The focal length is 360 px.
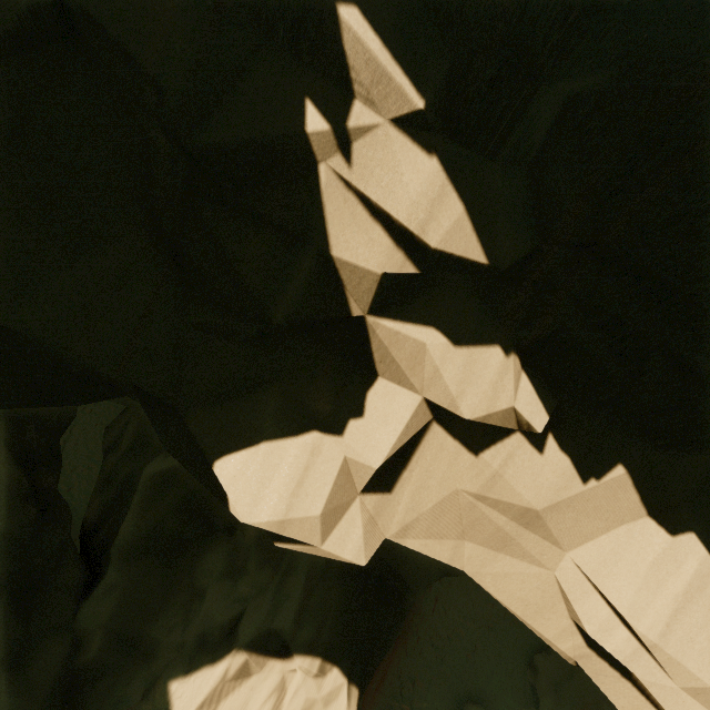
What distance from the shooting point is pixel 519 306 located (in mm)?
3391

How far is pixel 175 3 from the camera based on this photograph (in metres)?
2.66

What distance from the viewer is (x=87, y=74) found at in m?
3.19

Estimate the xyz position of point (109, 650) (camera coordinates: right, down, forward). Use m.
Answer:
(-5.76, 6.93, 8.32)

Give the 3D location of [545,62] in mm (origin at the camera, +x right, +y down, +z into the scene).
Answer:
(1165, -1790, 2174)

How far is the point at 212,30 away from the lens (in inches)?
106

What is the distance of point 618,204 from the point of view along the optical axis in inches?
110

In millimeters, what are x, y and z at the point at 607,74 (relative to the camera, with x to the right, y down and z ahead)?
(1702, -1889, 2395)

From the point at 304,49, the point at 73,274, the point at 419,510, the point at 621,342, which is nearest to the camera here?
the point at 304,49

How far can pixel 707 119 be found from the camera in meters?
2.24

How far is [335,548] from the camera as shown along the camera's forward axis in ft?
13.4

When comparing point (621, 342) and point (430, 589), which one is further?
point (430, 589)

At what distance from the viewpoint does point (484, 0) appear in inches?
82.4

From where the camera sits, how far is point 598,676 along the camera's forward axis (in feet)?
15.8

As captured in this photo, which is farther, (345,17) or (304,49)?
(304,49)

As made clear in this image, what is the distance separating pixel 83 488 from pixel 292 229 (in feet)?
93.2

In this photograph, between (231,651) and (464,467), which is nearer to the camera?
(464,467)

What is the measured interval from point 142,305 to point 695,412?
214 inches

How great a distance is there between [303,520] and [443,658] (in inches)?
717

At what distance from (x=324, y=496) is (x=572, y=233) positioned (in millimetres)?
3491

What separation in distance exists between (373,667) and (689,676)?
11282mm

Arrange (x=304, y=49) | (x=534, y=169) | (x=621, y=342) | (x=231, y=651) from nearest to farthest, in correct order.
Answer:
(x=304, y=49)
(x=534, y=169)
(x=621, y=342)
(x=231, y=651)

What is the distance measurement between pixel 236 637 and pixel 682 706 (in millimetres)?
8992
